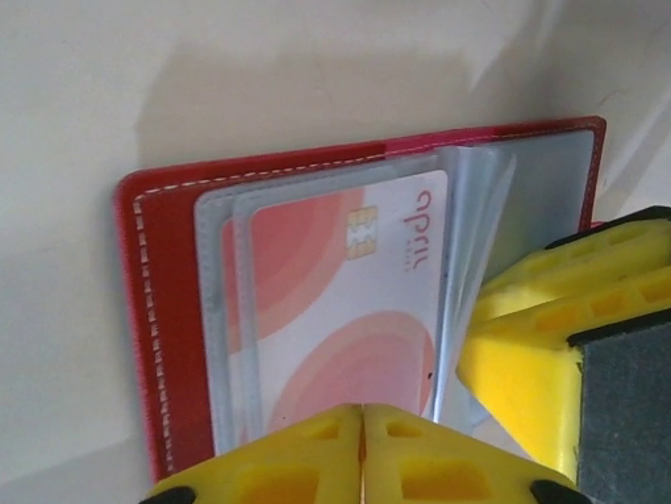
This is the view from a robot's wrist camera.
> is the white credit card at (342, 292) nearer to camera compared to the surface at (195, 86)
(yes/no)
no
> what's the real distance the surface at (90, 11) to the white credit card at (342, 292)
About 71 millimetres apart.
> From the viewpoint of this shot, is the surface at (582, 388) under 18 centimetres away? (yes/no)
yes
